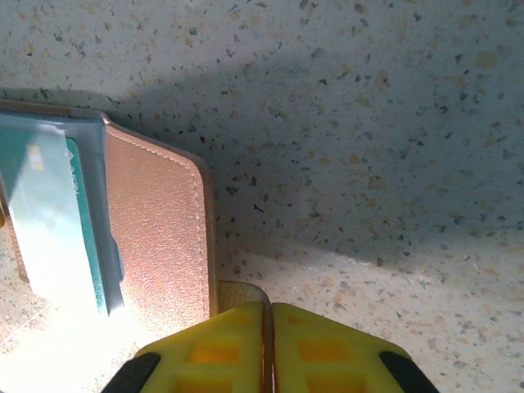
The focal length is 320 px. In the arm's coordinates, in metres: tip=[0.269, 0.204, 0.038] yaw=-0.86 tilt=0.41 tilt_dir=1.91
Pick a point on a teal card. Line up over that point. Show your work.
Teal card: at (49, 205)
Where the gripper would land: (297, 269)
Gap right in the image ≈ -0.108 m
Gap up in the image ≈ 0.018 m
Image right, in the arm's axes = (cos(yaw), sin(yaw)) = (cos(-0.86), sin(-0.86)) = (0.652, -0.758)
Image up, in the arm's axes = (-sin(yaw), cos(yaw)) = (0.758, 0.652)
Move = gap right × image right + gap up × image up = -0.108 × (0.652, -0.758) + 0.018 × (0.758, 0.652) = (-0.057, 0.094) m
Target = tip + move = (0.269, 0.204) + (-0.057, 0.094) = (0.212, 0.298) m
Length of the move = √((-0.057)² + 0.094²) = 0.110 m
Lined up already (within 0.02 m)? 0.110 ≥ 0.02, so no
